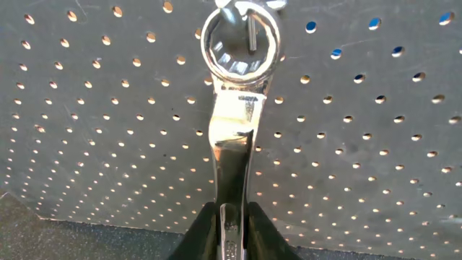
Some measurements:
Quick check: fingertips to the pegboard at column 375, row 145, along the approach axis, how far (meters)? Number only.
0.057

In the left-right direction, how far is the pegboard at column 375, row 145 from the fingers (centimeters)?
right by 8.7

